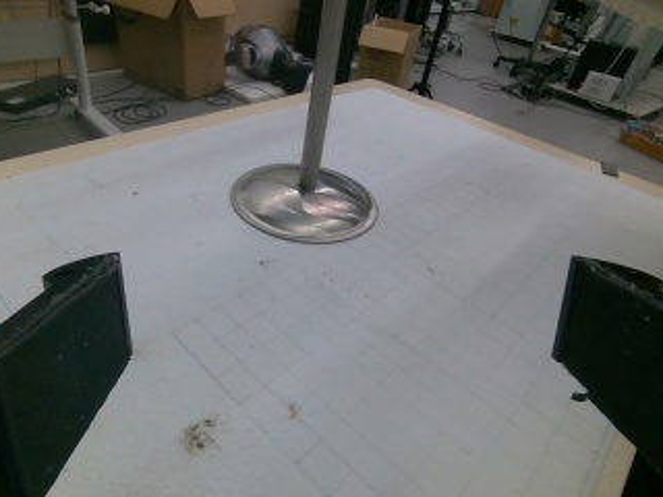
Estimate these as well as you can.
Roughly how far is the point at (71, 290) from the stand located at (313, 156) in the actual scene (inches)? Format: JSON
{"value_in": 14.8}
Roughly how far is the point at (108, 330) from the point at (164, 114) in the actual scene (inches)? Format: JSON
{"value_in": 81.0}
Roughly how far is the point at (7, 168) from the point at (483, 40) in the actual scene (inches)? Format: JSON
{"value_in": 171.4}
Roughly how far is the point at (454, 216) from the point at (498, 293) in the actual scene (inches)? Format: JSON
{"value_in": 4.8}
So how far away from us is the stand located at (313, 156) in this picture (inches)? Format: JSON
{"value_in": 16.8}
